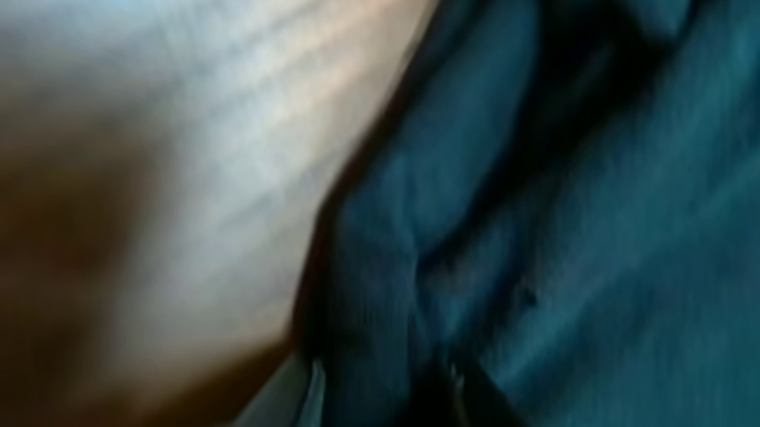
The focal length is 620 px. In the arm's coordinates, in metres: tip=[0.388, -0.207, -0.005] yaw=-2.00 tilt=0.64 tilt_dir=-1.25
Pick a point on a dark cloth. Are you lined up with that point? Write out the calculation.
Dark cloth: at (659, 215)
Spot straight below the gripper: (380, 371)
Offset right in the image ≈ 0.070 m
Offset up in the image ≈ 0.019 m
Image right, in the arm's axes = (cos(yaw), sin(yaw)) = (cos(-2.00), sin(-2.00)) = (-0.416, -0.909)
Image up, in the arm's axes = (-sin(yaw), cos(yaw)) = (0.909, -0.416)
Move = offset right × image right + offset up × image up = 0.070 × (-0.416, -0.909) + 0.019 × (0.909, -0.416) = (-0.012, -0.072) m
New position = tip + move = (0.388, -0.207) + (-0.012, -0.072) = (0.376, -0.279) m
Length of the move = √((-0.012)² + (-0.072)²) = 0.073 m
Lined up (within 0.02 m)? 0.073 ≥ 0.02, so no
